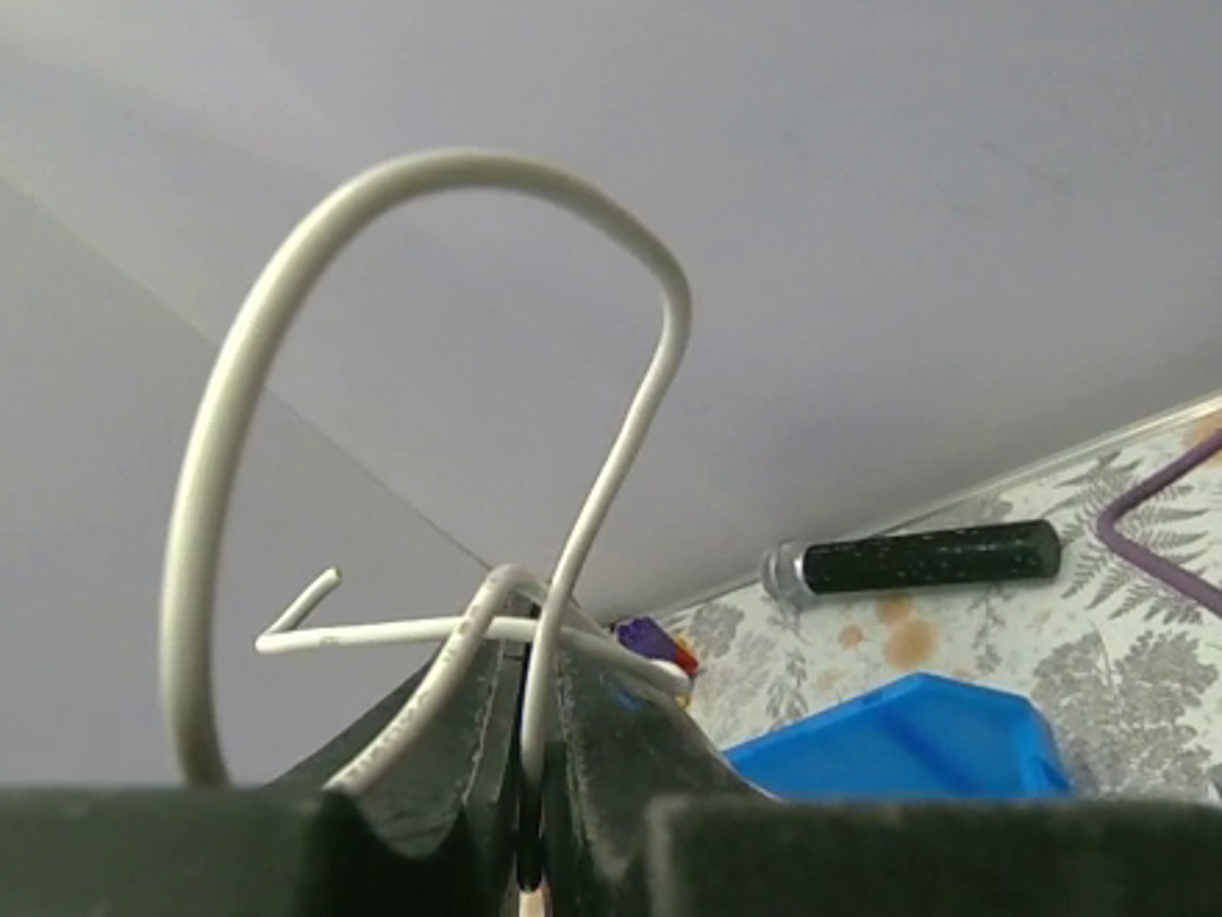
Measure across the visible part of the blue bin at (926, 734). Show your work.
Real span ≈ 16.1 cm
Edges: (762, 736), (1051, 736)
Span in the image = 1051 − 762 = 289 px
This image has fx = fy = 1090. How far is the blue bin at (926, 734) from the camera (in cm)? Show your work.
Distance = focal length × real span / span in the image = 1090 × 16.1 / 289 = 60.7 cm
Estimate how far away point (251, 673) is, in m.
0.828
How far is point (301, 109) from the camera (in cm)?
73.8
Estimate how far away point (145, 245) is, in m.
0.849
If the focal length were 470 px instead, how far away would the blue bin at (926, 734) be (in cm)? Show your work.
Distance = focal length × real span / span in the image = 470 × 16.1 / 289 = 26.2 cm
